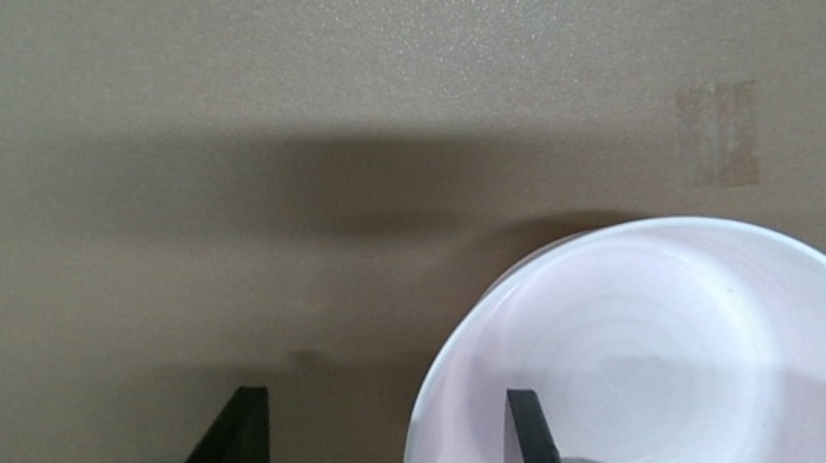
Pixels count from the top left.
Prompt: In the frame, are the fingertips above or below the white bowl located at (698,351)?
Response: below

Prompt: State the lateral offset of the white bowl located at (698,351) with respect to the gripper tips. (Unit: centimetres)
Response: right by 8.6 centimetres

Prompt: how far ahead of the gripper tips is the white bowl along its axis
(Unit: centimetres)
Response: 1.7 centimetres

